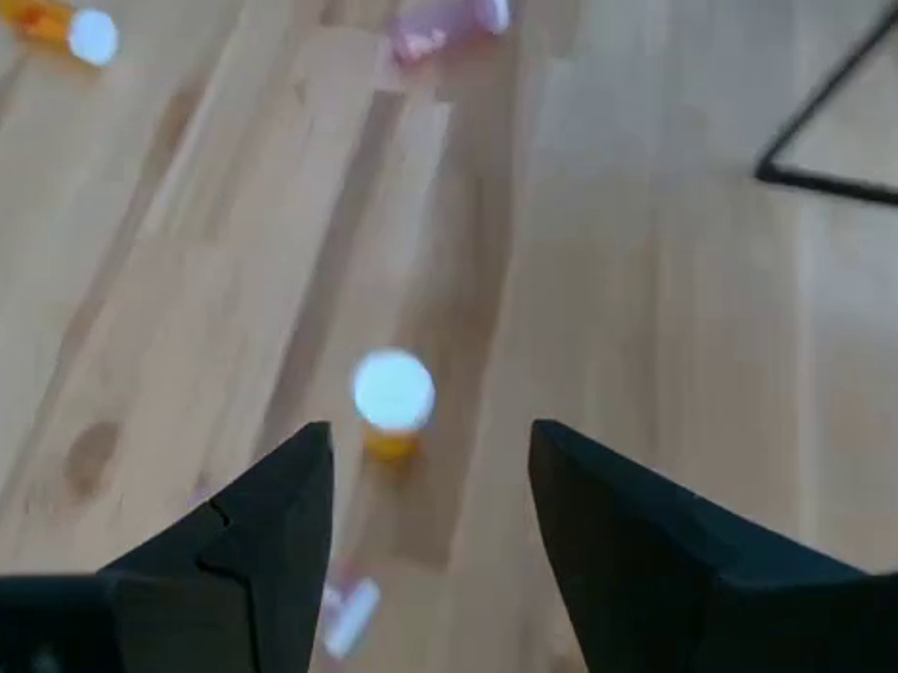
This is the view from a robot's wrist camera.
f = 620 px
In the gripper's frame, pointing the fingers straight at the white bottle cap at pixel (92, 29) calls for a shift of 16.4 cm left and 9.4 cm up.
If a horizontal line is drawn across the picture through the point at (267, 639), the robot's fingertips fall above it.
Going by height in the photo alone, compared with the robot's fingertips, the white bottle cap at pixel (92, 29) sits higher.
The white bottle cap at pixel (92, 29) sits 32.5 cm from the gripper's fingertips.
